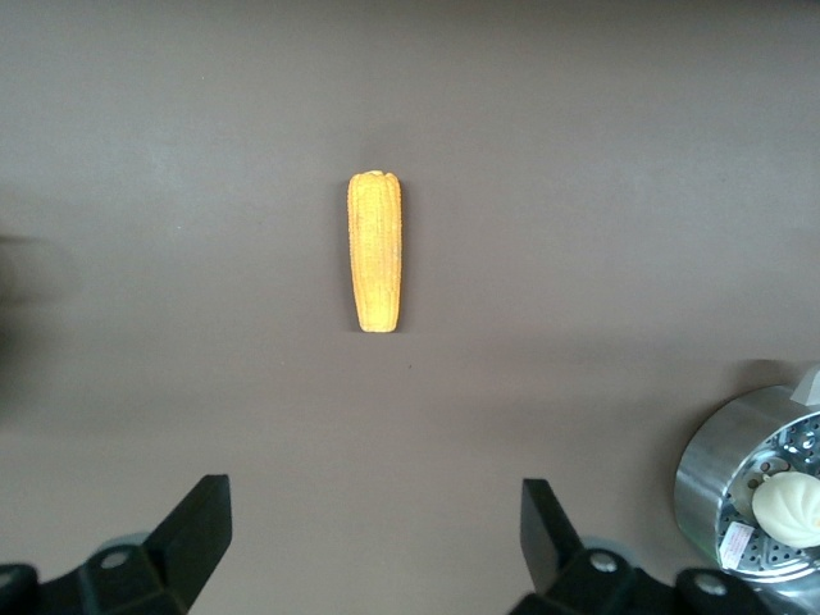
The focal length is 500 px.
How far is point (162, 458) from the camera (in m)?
0.54
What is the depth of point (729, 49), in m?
0.49
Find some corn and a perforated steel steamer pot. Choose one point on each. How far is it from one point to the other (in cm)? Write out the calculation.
Corn: at (374, 192), depth ≈ 46.1 cm
Perforated steel steamer pot: at (764, 432), depth ≈ 48.6 cm
Offset in the image plane ≈ 44.7 cm
Depth offset = 48.6 - 46.1 = 2.5 cm
Straight-line distance = sqrt(offset in the image plane^2 + depth offset^2) = sqrt(44.7^2 + 2.5^2) = 44.8 cm
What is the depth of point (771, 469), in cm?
55.8
